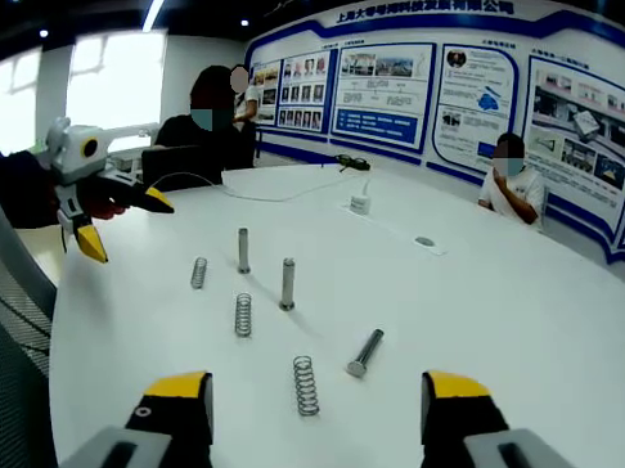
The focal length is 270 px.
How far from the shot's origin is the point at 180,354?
20.3 cm

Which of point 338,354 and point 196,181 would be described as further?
point 196,181

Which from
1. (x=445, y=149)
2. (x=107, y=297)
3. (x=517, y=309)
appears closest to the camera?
(x=107, y=297)

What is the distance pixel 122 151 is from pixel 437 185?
2.555 m

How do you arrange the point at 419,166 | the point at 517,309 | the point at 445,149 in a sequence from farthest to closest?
1. the point at 419,166
2. the point at 445,149
3. the point at 517,309

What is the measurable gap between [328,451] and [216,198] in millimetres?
569

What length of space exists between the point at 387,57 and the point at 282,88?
5.935 feet

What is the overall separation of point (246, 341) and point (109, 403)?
141 millimetres

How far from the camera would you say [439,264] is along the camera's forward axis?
0.413 meters

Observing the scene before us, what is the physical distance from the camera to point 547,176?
135.5 cm

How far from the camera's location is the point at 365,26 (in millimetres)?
2187

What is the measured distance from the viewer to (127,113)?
3.283 m

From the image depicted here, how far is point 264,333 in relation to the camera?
244 mm

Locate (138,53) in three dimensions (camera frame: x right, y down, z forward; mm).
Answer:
(-2747, -2895, 2892)

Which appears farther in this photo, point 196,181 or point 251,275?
point 196,181

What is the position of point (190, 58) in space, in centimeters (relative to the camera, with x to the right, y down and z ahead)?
(-205.3, -299.1, 354.1)

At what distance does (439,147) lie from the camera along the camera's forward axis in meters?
2.023

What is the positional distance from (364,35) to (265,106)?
207.1 centimetres

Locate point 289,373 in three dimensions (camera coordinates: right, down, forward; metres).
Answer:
(-0.019, 0.116, 0.204)

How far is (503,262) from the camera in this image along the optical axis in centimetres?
44.3

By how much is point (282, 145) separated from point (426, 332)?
12.450 feet

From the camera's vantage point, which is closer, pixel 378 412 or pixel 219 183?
pixel 378 412

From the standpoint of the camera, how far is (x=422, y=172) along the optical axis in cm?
221.3
